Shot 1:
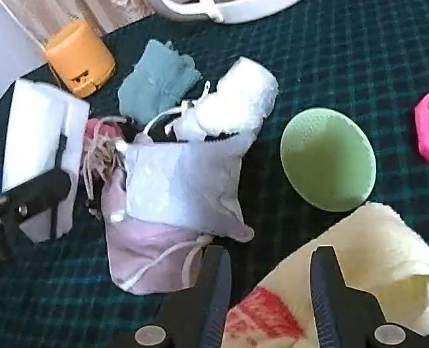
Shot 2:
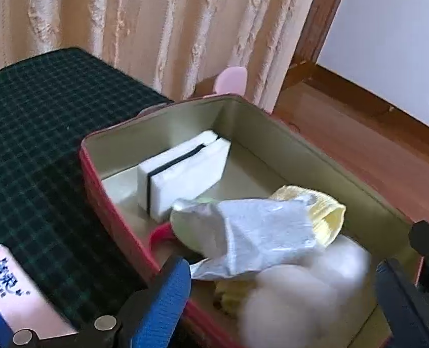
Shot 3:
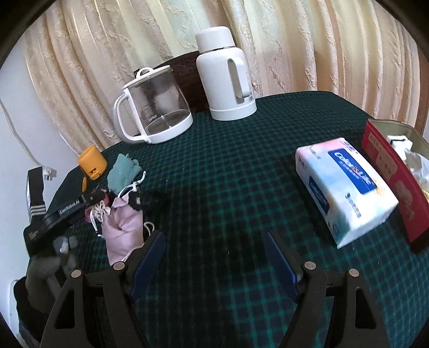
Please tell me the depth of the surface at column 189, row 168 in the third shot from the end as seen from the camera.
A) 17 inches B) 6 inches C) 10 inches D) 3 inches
C
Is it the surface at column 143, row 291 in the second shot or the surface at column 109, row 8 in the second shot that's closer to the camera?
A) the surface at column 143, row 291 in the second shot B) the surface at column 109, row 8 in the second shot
A
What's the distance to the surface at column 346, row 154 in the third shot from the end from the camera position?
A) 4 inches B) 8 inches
B
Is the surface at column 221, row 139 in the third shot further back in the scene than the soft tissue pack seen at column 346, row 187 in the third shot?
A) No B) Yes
B
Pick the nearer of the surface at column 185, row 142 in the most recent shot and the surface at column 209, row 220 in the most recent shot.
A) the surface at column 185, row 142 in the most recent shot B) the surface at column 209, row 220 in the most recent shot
B
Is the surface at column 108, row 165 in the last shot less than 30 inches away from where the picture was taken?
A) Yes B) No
A
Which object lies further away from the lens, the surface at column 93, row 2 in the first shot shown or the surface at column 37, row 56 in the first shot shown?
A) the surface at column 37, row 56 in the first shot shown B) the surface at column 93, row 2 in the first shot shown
A
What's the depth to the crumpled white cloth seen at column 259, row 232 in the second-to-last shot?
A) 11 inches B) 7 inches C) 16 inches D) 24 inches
B
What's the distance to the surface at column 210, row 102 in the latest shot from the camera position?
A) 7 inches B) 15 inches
B
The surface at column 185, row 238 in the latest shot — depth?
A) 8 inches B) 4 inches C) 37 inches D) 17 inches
A
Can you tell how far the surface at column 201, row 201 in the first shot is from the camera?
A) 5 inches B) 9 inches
B
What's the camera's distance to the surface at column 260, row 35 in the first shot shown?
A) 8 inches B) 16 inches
B
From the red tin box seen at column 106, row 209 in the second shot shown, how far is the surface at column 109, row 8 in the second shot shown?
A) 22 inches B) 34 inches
A
